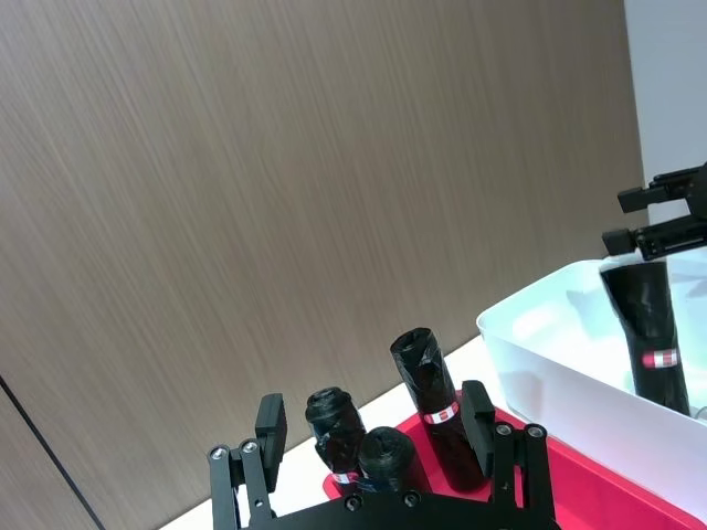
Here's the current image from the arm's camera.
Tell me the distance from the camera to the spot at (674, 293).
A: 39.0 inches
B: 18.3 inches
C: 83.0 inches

B

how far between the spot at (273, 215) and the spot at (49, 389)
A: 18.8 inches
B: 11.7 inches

B

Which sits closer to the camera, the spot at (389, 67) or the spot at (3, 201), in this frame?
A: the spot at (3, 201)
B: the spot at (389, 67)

A

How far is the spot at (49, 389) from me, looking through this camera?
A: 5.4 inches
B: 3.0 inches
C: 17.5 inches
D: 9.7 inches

C

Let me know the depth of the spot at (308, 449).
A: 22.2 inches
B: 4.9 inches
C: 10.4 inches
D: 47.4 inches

A

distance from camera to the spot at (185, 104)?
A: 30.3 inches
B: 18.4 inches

B

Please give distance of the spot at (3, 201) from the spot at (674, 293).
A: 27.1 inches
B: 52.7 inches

A

